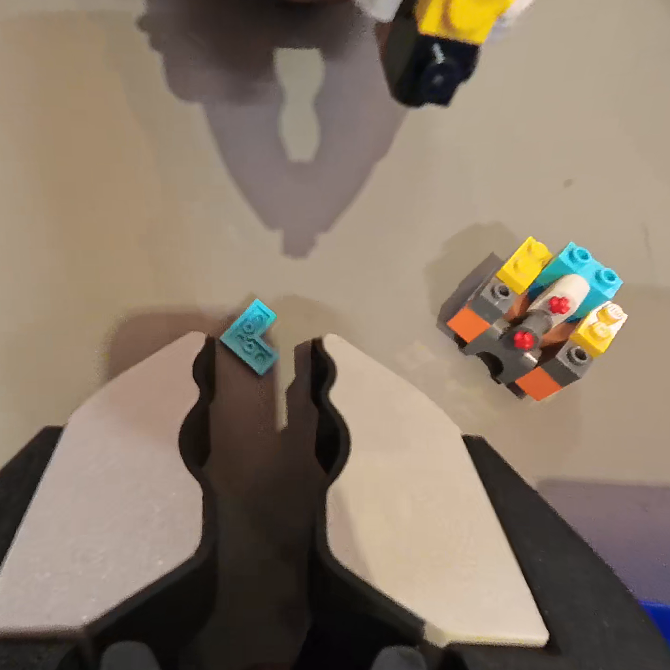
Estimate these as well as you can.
What's the straight distance from the point at x=127, y=558 over to the point at x=88, y=381? I need it in centimeters. Digits only.
Answer:
8.8
Depth comparison between the point at x=580, y=273 and the point at x=600, y=29: which is farther?
Answer:
point at x=600, y=29
How far is the point at x=273, y=621 from me, looking through this camera? I need it in centimeters. Digits only.
Answer:
13.1
What is the distance between the camera and the point at x=537, y=286? I need it in centimeters. Digits only.
Answer:
15.0
is the point at x=127, y=558 more distant from the lens than the point at x=88, y=381
Answer yes or no.
Answer:
No
